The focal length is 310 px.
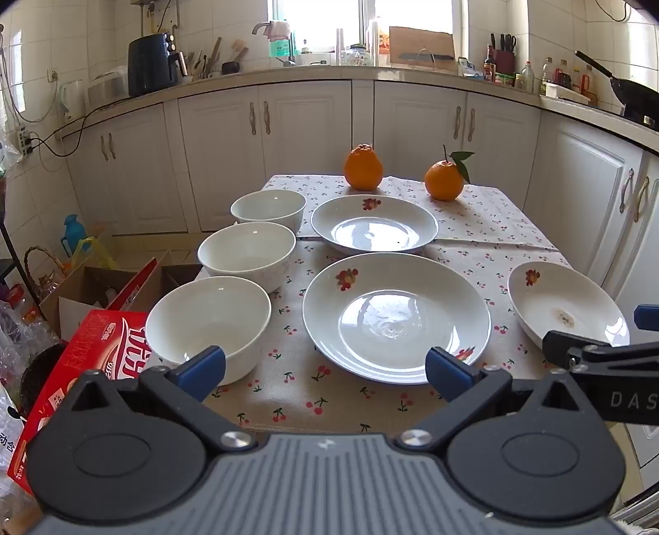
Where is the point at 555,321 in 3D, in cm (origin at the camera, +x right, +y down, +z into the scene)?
(27.4, 5.3, 29.0)

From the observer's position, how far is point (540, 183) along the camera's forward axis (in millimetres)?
1087

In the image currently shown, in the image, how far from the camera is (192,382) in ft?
0.325

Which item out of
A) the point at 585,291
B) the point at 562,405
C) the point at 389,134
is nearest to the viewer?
the point at 562,405

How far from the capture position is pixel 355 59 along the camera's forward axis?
125.7cm

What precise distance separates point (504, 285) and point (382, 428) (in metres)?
0.263

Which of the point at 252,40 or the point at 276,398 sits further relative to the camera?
the point at 252,40

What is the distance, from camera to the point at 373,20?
1190 mm

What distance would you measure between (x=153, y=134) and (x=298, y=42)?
0.939 meters

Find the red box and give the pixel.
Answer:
(81, 366)

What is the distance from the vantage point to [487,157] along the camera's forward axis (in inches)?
44.81

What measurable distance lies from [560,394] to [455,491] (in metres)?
0.053

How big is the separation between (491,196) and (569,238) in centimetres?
61.5

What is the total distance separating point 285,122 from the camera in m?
1.142

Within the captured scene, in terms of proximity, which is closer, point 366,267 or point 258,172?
point 366,267

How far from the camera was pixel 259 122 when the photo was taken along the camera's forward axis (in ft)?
3.751

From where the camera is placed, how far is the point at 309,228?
0.479 m

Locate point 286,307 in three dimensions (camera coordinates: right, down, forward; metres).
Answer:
(-0.044, 0.033, 0.333)
